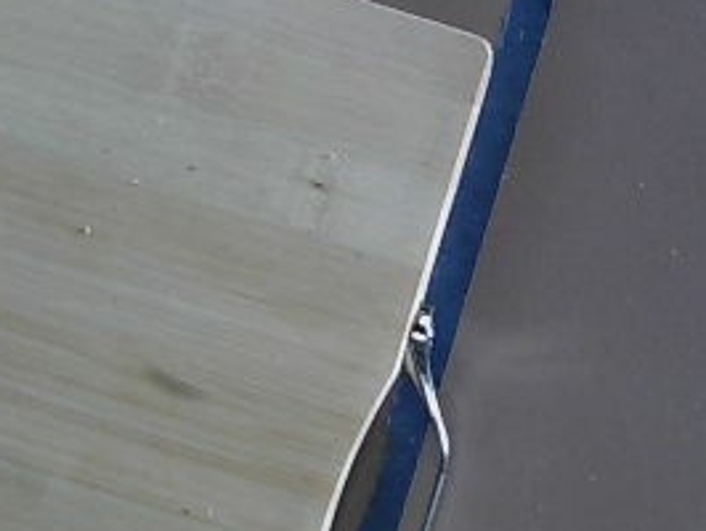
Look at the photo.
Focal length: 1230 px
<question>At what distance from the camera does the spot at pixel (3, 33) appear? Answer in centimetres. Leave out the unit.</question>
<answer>30.4</answer>
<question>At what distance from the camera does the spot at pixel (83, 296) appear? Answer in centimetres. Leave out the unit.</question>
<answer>30.4</answer>
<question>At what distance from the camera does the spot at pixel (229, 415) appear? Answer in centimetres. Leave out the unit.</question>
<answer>30.0</answer>
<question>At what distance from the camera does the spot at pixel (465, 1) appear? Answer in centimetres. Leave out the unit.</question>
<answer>29.8</answer>
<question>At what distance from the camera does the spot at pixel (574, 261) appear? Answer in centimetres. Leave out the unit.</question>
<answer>29.7</answer>
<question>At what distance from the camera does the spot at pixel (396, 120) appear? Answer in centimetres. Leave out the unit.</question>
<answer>29.2</answer>
